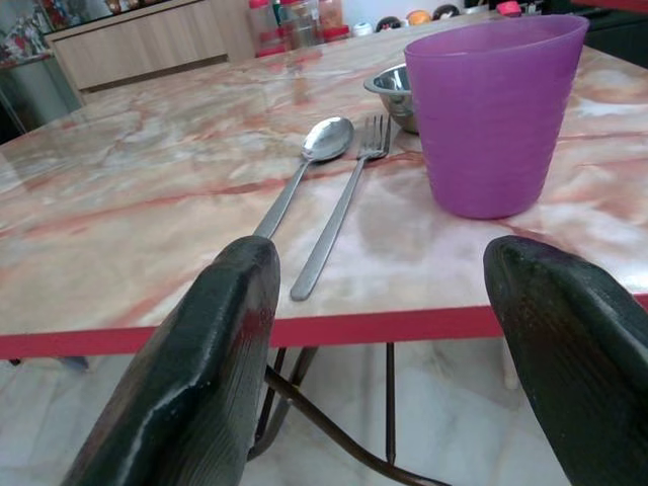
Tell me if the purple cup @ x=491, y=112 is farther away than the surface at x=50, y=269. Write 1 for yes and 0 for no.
0
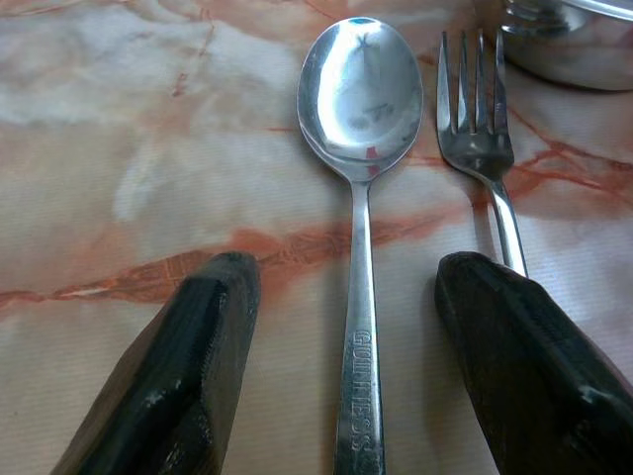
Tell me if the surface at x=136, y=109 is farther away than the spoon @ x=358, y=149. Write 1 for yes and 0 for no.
1
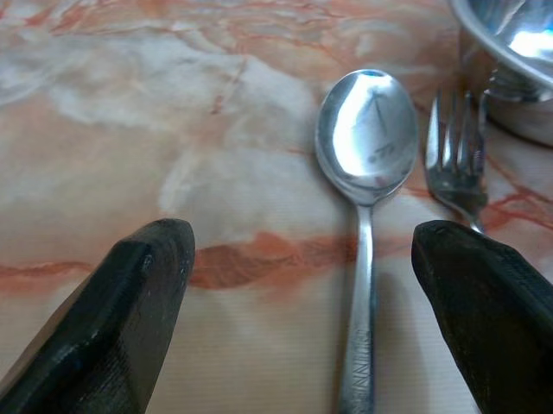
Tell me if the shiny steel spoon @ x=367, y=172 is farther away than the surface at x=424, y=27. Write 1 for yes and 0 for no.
0
